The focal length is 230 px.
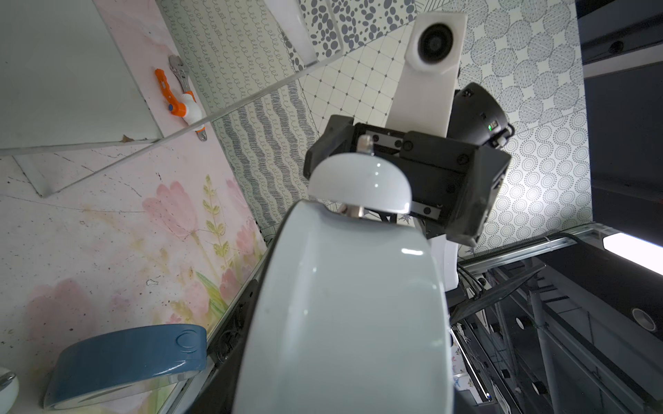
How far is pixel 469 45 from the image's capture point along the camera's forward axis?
592 millimetres

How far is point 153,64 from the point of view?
49.8 cm

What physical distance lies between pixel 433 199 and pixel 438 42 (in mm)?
105

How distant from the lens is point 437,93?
0.172 m

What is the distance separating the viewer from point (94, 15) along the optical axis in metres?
0.207

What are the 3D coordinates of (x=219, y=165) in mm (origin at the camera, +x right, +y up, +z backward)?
(-283, 89, -612)

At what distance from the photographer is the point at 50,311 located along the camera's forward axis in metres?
0.238

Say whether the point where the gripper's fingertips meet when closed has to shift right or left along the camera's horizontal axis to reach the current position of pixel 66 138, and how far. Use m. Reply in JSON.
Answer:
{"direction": "left", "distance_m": 0.176}

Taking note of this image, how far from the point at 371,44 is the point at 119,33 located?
54.6 centimetres

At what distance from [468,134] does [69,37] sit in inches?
13.67

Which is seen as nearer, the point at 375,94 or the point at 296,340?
the point at 296,340

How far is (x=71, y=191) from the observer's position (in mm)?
287

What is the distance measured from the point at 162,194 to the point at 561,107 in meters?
0.957

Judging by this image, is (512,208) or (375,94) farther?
(512,208)

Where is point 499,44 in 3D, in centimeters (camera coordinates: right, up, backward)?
(43.5, 37.1, -58.5)

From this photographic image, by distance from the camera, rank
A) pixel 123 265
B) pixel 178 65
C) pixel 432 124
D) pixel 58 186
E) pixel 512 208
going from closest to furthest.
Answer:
pixel 432 124
pixel 58 186
pixel 123 265
pixel 178 65
pixel 512 208

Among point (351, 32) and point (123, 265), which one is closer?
point (123, 265)

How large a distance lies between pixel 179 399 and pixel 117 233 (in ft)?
0.773

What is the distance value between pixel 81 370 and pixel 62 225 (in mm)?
167

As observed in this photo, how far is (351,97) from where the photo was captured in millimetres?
653

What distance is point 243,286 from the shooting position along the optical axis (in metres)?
0.544

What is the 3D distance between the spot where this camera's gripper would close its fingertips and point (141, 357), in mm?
208

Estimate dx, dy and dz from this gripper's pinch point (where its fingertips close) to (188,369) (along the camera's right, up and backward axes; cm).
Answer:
(-13.5, -10.3, -13.1)

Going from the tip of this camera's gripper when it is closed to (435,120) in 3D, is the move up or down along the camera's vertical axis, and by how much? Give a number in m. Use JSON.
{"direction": "up", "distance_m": 0.109}

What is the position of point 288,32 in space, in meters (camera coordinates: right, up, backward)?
(-0.022, 0.092, -0.135)

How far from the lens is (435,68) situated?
0.163 m

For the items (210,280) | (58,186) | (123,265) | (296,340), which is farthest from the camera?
(210,280)
